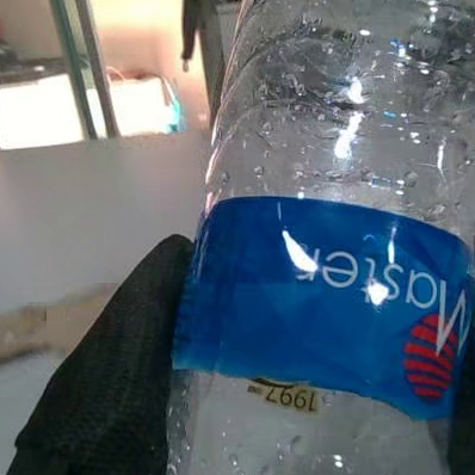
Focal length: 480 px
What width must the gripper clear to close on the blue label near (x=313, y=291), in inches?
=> 1.0 inches wide.
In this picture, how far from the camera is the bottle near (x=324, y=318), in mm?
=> The camera is 64 millimetres from the bottle near (x=324, y=318).
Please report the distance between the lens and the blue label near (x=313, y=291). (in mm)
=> Somewhere near 64 millimetres.
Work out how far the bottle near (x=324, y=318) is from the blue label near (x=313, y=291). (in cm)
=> The distance is about 0.4 centimetres.
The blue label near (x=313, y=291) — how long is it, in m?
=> I'd say 0.042 metres.
